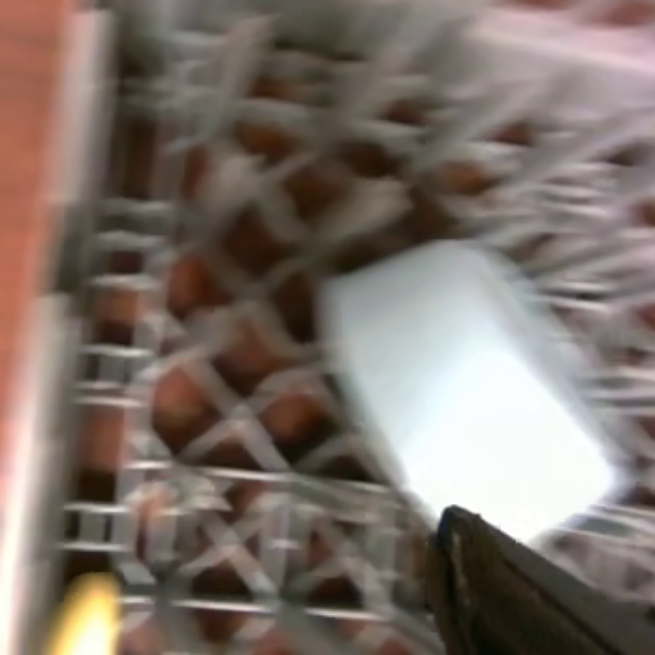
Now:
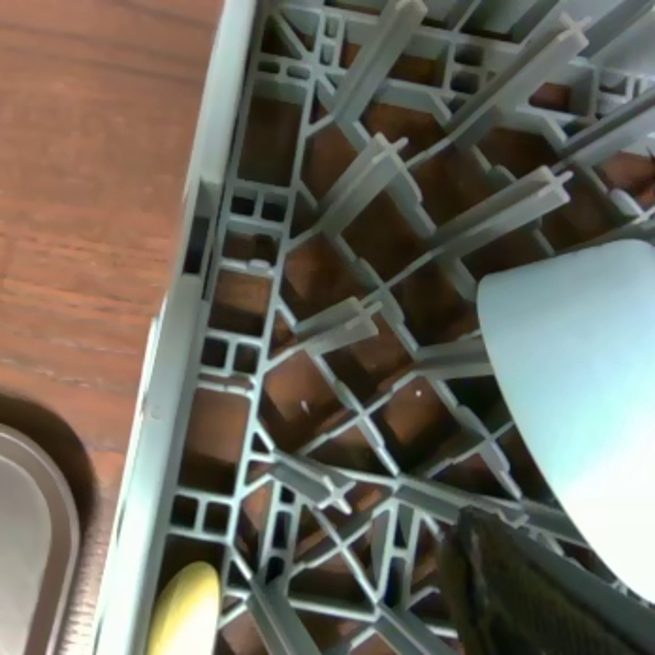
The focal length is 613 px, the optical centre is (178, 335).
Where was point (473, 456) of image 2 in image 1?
[347, 447]
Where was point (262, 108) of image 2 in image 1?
[131, 128]
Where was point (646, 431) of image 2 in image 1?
[469, 409]
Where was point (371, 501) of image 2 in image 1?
[257, 497]
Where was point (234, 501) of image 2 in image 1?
[119, 510]
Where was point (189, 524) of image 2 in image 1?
[75, 536]
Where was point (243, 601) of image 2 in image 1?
[140, 606]
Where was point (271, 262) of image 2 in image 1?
[151, 275]
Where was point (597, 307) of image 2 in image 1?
[425, 301]
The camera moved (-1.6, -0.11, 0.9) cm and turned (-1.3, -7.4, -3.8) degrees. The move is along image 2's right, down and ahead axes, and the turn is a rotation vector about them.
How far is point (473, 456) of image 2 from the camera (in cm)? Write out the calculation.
Match in image 1: (347, 447)
Lens distortion: small
With the camera's turn undone = (347, 447) rotated by (1.3, 7.4, 3.8) degrees = (427, 451)
Parallax in x = 427 - 473 = -46 px
Pixels from centre = 427 - 178 = 249 px
Depth = (focal length × move right - pixels from centre × move ahead) / parallax = (613 × (-1.6) - 249 × 0.9) / (-46) = (-980.8 - 224.1) / (-46) = -1204.9 / (-46) = 26.2 cm
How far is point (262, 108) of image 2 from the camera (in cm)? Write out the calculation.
Match in image 1: (131, 128)
Lens distortion: small
With the camera's turn undone = (131, 128) rotated by (1.3, 7.4, 3.8) degrees = (225, 112)
Parallax in x = 225 - 262 = -37 px
Pixels from centre = 225 - 178 = 47 px
Depth = (focal length × move right - pixels from centre × move ahead) / parallax = (613 × (-1.6) - 47 × 0.9) / (-37) = (-980.8 - 42.3) / (-37) = -1023.1 / (-37) = 27.7 cm
